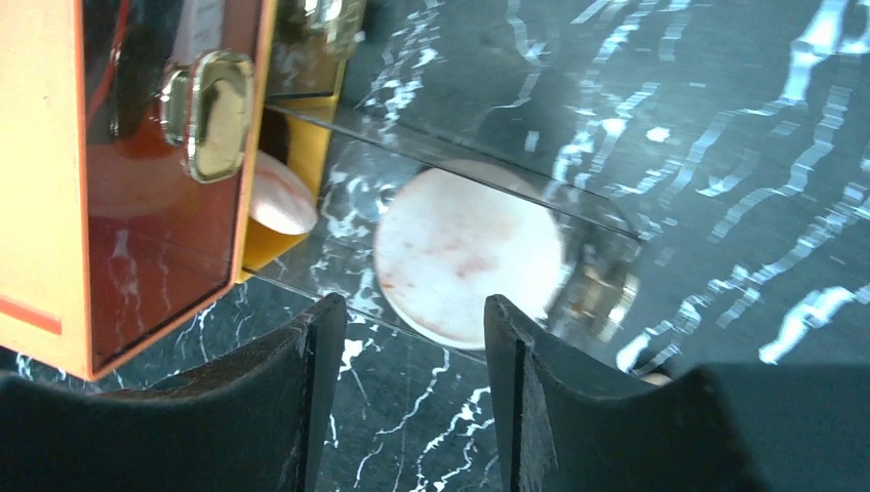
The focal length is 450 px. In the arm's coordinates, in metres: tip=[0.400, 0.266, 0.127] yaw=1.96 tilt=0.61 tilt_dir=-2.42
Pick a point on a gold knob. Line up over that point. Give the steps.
Gold knob: pixel (210, 115)
Spot straight below the gripper: (446, 250)
Gap right in the image ≈ -0.054 m
Gap up in the image ≈ 0.061 m
Image right, in the arm's axes = (cos(yaw), sin(yaw)) = (cos(1.96), sin(1.96)) = (-0.379, 0.925)
Image up, in the arm's axes = (-sin(yaw), cos(yaw)) = (-0.925, -0.379)
Move = gap right × image right + gap up × image up = -0.054 × (-0.379, 0.925) + 0.061 × (-0.925, -0.379) = (-0.036, -0.073) m
Target = tip + move = (0.400, 0.266) + (-0.036, -0.073) = (0.364, 0.193) m
Distance to move = √((-0.036)² + (-0.073)²) = 0.081 m
Lined up already (within 0.02 m)? 0.081 ≥ 0.02, so no
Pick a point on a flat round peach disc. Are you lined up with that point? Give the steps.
Flat round peach disc: pixel (467, 251)
Spot straight below the gripper: (446, 250)
Gap right in the image ≈ 0.009 m
Gap up in the image ≈ 0.000 m
Image right, in the arm's axes = (cos(yaw), sin(yaw)) = (cos(1.96), sin(1.96)) = (-0.379, 0.925)
Image up, in the arm's axes = (-sin(yaw), cos(yaw)) = (-0.925, -0.379)
Move = gap right × image right + gap up × image up = 0.009 × (-0.379, 0.925) + 0.000 × (-0.925, -0.379) = (-0.003, 0.008) m
Target = tip + move = (0.400, 0.266) + (-0.003, 0.008) = (0.397, 0.274) m
Distance to move = √((-0.003)² + 0.008²) = 0.009 m
Lined up (within 0.02 m)? 0.009 < 0.02, so yes
